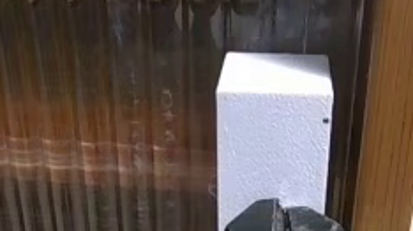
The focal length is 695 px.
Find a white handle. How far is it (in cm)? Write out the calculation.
Location: (276, 134)
Edges: (274, 53), (274, 198)
Span in pixels = 198 - 53 = 145 px
Physical span ≈ 2.3 cm
Depth = focal length × physical span / span in pixels = 695 × 2.3 / 145 = 11.0 cm
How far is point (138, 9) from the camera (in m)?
0.13
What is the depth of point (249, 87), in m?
0.11
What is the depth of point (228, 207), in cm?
11.4
